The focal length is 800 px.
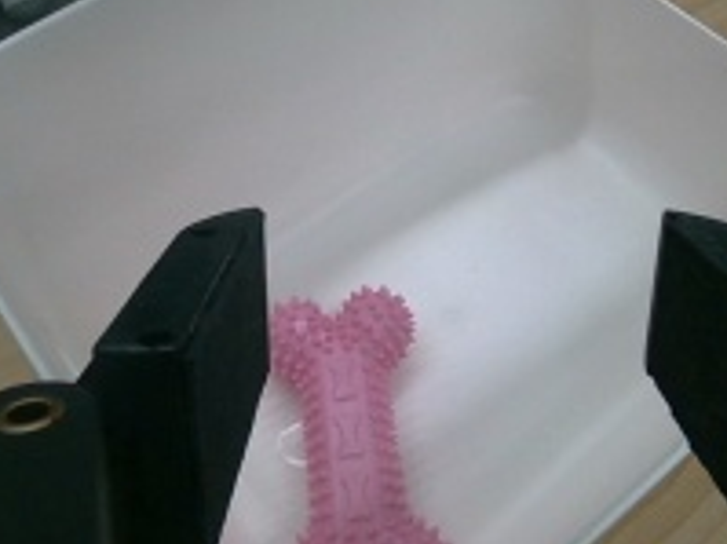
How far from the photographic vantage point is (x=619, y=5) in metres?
0.318

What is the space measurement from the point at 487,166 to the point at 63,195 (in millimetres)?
190

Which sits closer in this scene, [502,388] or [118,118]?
[118,118]

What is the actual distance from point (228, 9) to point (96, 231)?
8.6cm

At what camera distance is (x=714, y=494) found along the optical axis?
0.295 m

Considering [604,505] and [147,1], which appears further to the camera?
[604,505]

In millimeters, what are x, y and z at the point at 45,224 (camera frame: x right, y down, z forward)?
(-98, -15, 247)

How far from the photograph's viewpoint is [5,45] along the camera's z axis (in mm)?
206

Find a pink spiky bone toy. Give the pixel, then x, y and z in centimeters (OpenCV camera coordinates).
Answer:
[348,461], at (-0.5, 6.2, 26.6)

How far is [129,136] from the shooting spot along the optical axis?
0.842 ft

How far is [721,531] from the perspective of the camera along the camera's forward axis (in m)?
0.288

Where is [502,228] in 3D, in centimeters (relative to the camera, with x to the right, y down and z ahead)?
(6.1, -1.9, 34.7)

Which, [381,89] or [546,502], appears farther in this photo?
[381,89]

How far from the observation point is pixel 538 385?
1.020ft

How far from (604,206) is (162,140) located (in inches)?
7.76

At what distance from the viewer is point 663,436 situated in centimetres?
29.4

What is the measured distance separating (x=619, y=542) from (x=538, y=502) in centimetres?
3.2

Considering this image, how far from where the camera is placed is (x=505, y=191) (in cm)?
35.6
